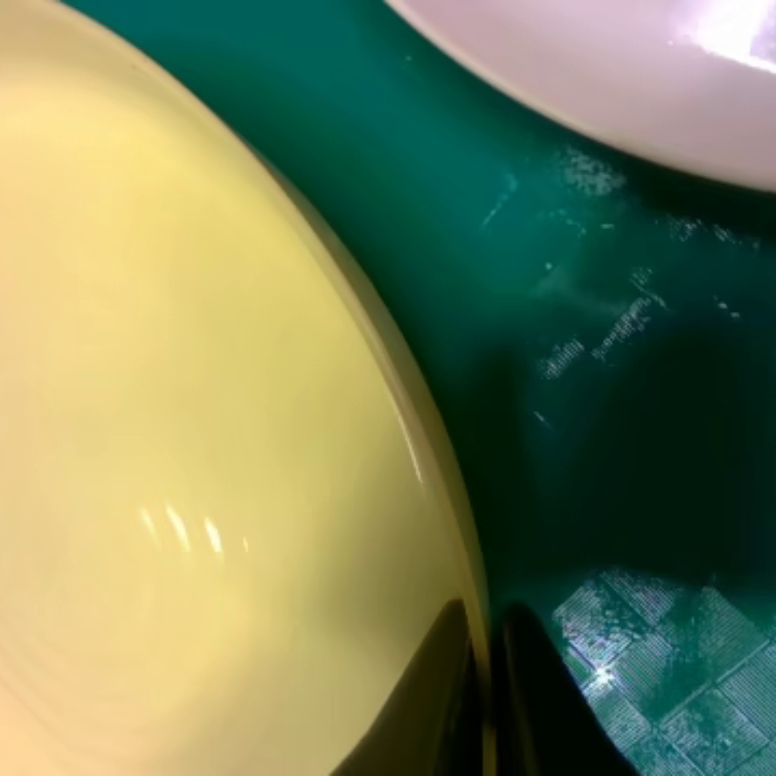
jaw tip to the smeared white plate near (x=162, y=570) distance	75 millimeters
